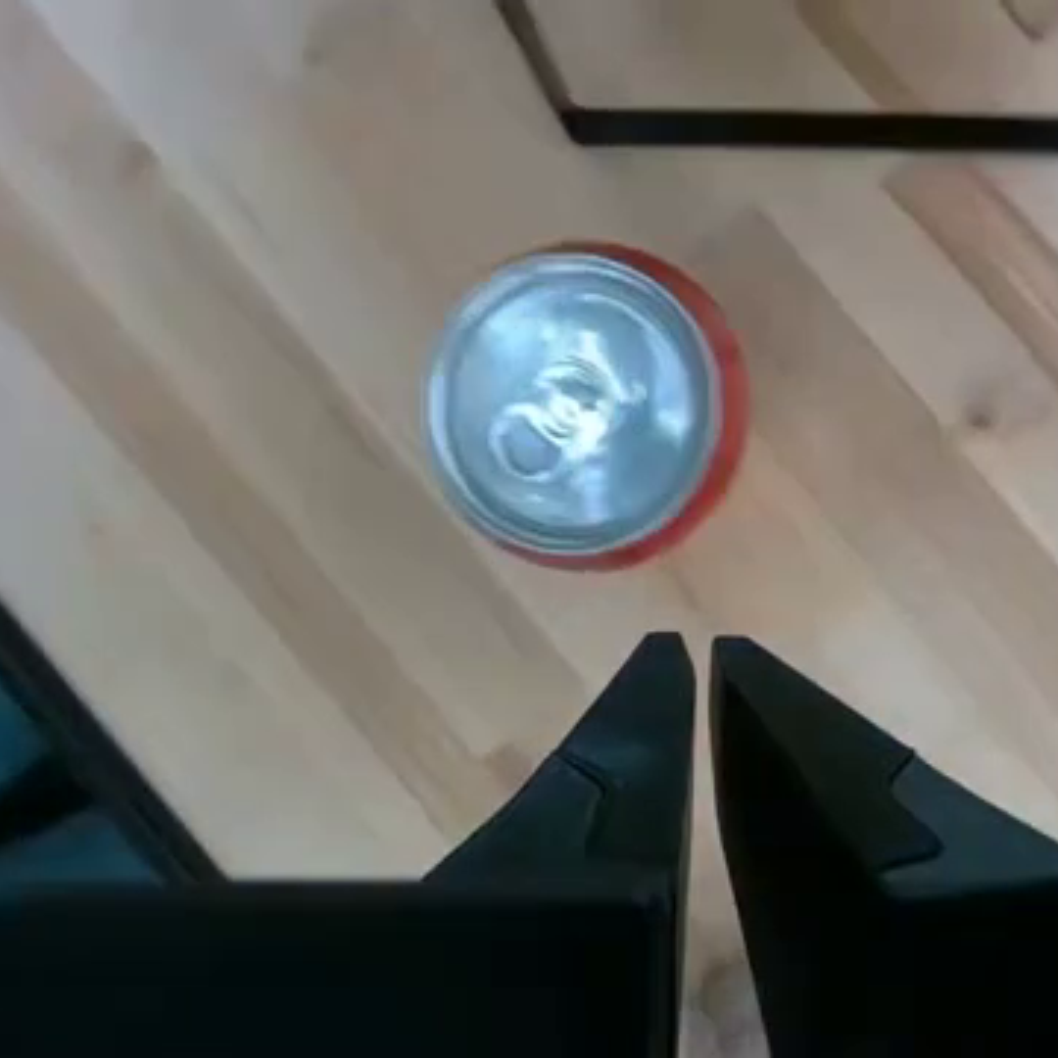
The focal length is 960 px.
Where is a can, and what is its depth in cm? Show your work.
Pixel: (589, 383)
Endpoints: (586, 245), (586, 568)
Size in pixels = 568 - 245 = 323 px
Actual size: about 5.9 cm
Depth = focal length * actual size / size in pixels = 960 * 5.9 / 323 = 17.5 cm
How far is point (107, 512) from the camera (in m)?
0.317
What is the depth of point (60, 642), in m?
0.322
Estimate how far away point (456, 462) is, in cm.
17.7
